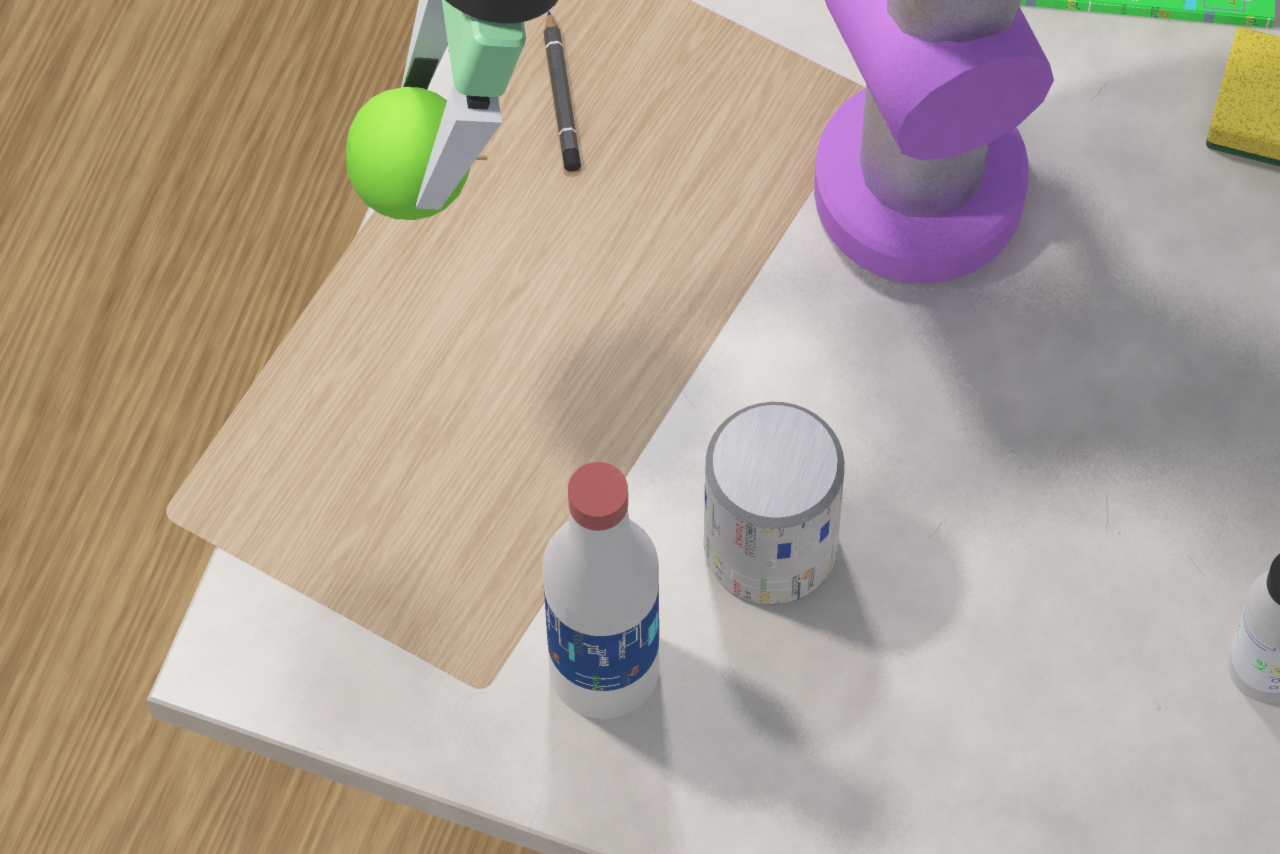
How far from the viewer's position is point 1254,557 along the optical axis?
7.623ft

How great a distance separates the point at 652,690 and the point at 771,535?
0.123 m

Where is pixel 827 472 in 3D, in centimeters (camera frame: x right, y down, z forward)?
(9.9, 2.4, 222.6)

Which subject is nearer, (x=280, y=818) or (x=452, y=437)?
(x=452, y=437)

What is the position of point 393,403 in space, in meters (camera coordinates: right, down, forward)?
(-0.139, -0.013, 2.368)

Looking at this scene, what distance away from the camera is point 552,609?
2184mm

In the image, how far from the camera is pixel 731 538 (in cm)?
224.8

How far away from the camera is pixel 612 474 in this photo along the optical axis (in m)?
2.093

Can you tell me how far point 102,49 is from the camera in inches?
137.34

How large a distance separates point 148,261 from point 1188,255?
4.014 feet

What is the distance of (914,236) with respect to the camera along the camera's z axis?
7.783 ft

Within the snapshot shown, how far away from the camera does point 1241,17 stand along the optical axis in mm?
2464

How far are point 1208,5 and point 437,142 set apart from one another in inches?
23.22

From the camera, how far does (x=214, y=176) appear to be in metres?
3.435

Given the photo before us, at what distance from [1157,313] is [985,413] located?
0.387 feet

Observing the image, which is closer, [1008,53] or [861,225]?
[1008,53]

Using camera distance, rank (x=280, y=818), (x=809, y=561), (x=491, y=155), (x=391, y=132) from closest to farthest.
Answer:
(x=391, y=132) → (x=809, y=561) → (x=491, y=155) → (x=280, y=818)
